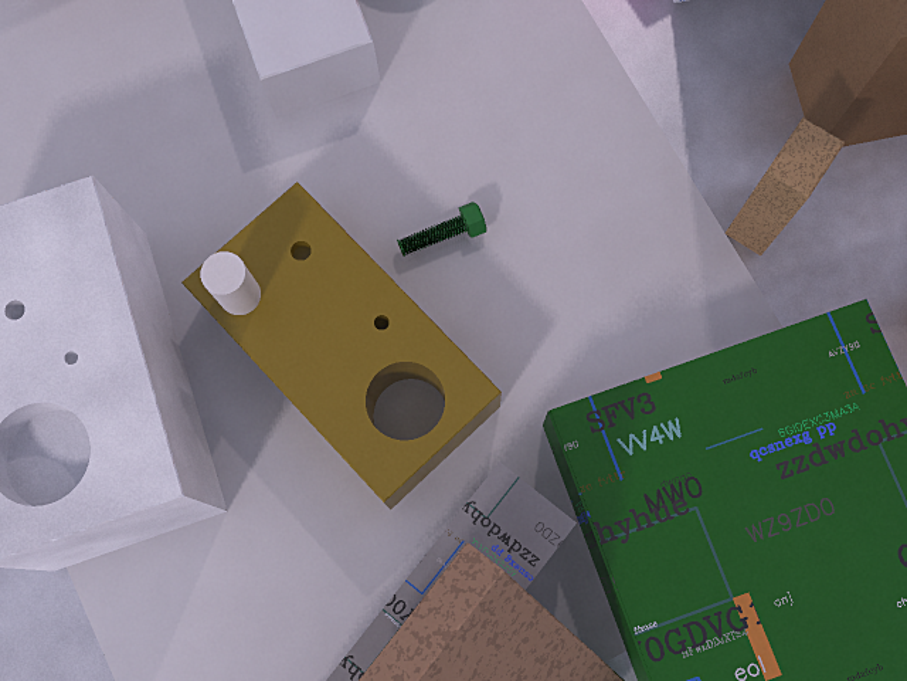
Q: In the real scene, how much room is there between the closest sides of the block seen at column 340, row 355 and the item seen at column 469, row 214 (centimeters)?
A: Approximately 1.4 cm.
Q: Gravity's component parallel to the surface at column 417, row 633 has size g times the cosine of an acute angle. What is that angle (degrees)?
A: Approximately 58°.
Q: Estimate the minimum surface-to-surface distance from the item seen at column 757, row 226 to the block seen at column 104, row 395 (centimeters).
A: Approximately 22.7 cm.
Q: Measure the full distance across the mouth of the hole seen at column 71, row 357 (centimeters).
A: Approximately 0.5 cm.
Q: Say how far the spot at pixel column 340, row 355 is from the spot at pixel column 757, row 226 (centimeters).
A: Approximately 17.0 cm.
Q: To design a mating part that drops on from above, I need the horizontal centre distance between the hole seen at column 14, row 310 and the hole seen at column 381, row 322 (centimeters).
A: Approximately 12.6 cm.
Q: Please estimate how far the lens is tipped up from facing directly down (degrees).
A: Approximately 13°.
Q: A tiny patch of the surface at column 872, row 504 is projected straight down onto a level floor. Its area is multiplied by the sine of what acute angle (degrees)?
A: Approximately 90°.
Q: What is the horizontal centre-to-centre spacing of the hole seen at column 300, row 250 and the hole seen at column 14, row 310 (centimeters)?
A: Approximately 9.9 cm.
